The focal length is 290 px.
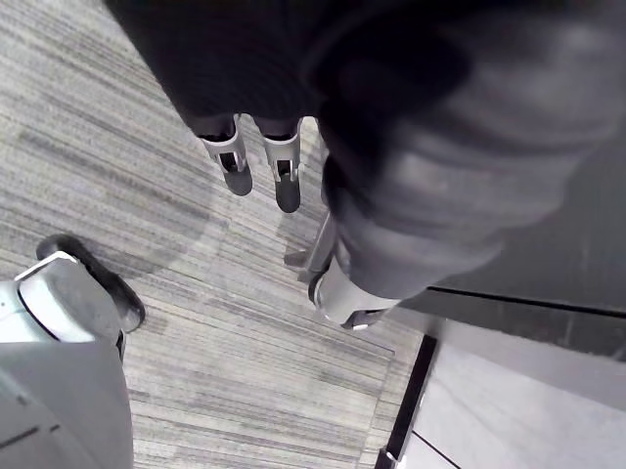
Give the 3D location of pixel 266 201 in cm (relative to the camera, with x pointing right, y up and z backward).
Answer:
(-11.0, 8.8, -59.8)

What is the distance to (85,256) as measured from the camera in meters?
0.477

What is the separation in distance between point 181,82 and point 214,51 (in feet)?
0.058

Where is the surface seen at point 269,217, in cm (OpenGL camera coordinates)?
(-10.5, 5.6, -60.2)

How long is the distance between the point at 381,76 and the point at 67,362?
250 mm

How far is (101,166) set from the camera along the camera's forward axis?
48.5 cm

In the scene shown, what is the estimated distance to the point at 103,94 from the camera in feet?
1.582

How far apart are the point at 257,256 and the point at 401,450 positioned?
0.589 meters

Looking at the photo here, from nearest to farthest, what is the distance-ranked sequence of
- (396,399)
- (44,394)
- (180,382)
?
(44,394) → (180,382) → (396,399)

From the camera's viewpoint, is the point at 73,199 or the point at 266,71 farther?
the point at 73,199

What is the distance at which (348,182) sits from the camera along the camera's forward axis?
0.067 m

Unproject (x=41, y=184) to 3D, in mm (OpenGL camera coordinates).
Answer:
(-435, 95, -456)

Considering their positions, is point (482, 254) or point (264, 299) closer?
point (482, 254)

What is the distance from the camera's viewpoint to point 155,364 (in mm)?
536

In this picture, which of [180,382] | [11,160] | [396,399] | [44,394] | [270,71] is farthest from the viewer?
[396,399]

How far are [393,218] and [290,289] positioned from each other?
0.574m

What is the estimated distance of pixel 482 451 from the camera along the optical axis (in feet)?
1.838

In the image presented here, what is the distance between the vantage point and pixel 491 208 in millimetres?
58

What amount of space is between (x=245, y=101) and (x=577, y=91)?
70mm

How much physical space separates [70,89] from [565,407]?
95.1cm

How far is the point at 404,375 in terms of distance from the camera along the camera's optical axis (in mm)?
740

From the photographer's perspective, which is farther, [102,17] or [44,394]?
[102,17]

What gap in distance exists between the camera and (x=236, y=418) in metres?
0.593
